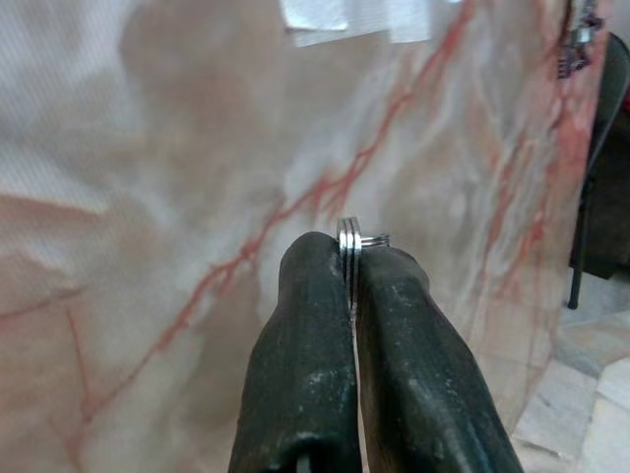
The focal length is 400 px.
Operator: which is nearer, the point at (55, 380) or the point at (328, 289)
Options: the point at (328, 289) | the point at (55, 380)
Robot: the point at (328, 289)
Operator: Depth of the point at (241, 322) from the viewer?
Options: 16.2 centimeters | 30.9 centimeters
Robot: 16.2 centimeters
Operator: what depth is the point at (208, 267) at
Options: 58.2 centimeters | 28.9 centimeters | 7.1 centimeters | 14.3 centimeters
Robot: 14.3 centimeters
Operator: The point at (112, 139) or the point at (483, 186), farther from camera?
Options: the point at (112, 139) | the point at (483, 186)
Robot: the point at (483, 186)
